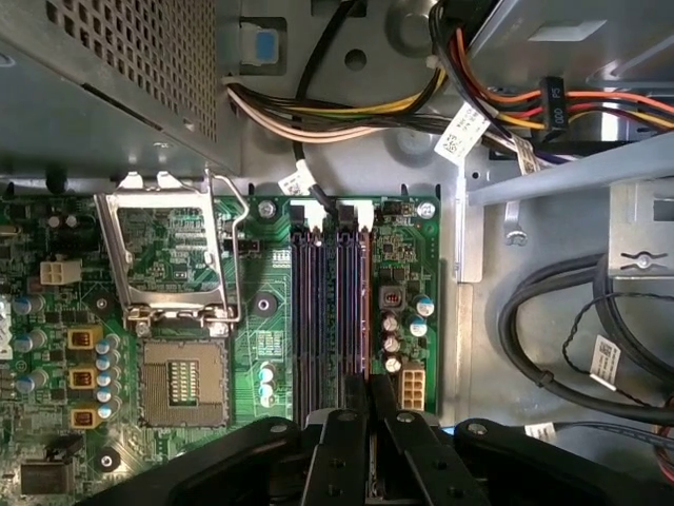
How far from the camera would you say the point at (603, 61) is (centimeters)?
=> About 15.3 cm.
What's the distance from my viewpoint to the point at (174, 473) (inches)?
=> Around 3.3 in.
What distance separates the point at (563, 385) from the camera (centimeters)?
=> Somewhere near 20.4 cm.
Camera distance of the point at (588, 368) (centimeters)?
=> Maybe 20.4 cm.
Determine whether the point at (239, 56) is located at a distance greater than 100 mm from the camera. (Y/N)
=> Y
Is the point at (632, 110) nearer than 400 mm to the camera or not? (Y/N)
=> Y
